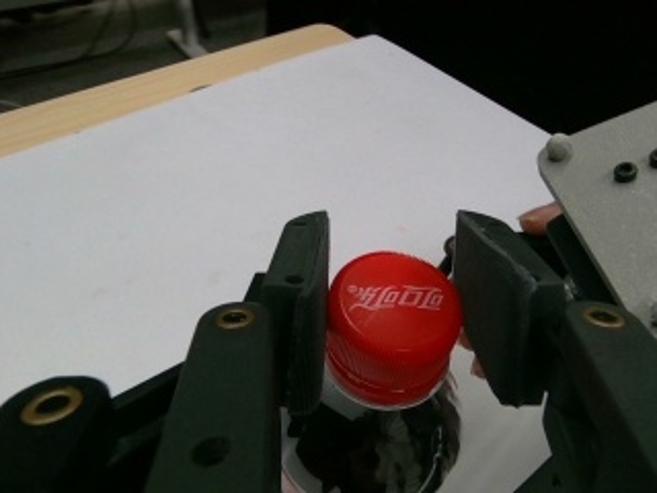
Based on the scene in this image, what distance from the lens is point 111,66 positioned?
163.6 cm

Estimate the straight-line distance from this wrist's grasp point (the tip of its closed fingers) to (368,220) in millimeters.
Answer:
268

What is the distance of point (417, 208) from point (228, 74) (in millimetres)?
301

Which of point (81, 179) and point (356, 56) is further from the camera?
point (356, 56)

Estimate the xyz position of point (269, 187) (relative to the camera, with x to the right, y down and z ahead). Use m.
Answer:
(-0.050, -0.051, 0.396)

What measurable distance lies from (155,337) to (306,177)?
0.189 m

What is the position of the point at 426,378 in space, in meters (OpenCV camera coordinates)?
(0.020, 0.027, 0.091)

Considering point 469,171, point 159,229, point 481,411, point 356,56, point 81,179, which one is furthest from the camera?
point 356,56

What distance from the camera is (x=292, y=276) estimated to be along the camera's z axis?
0.084m

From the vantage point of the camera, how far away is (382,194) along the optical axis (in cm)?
40.1

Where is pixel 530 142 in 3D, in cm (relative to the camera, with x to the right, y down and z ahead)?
(22.1, -11.4, 47.1)

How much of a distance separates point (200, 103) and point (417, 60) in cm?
28.3

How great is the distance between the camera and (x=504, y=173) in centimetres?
43.5

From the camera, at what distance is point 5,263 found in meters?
0.329

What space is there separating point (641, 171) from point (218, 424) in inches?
4.25

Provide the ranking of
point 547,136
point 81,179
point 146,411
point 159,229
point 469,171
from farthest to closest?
1. point 547,136
2. point 469,171
3. point 81,179
4. point 159,229
5. point 146,411

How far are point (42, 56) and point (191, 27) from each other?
526 millimetres

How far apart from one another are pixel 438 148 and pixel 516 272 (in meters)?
0.394

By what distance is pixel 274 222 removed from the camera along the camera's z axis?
37.1 centimetres

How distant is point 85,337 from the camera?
29.6cm

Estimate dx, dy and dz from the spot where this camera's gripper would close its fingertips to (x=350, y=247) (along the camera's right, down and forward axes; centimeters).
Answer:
(0.0, -0.7, 24.6)

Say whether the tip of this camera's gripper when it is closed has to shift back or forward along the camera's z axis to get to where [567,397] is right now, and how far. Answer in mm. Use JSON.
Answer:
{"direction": "back", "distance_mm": 43}

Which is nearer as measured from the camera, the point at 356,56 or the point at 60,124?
the point at 60,124

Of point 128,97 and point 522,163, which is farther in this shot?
point 128,97

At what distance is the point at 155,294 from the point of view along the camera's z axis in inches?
12.61

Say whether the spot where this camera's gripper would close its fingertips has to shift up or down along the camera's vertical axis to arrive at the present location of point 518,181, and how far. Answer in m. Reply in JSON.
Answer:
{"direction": "up", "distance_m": 0.072}

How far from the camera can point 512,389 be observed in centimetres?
8.1
